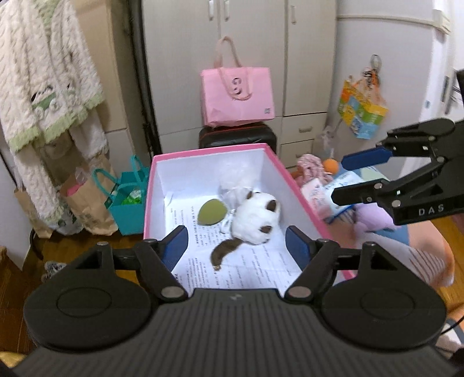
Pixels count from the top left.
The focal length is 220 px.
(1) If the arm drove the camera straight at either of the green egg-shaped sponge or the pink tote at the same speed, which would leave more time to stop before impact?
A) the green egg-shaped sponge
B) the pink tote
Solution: B) the pink tote
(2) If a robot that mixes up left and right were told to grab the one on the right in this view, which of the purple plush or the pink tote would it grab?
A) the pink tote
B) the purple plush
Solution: A) the pink tote
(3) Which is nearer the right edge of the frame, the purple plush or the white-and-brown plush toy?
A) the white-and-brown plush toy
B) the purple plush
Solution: B) the purple plush
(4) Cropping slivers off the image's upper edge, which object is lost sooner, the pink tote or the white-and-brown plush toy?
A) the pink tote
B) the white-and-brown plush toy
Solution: A) the pink tote
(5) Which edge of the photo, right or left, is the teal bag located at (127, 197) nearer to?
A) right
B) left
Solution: B) left
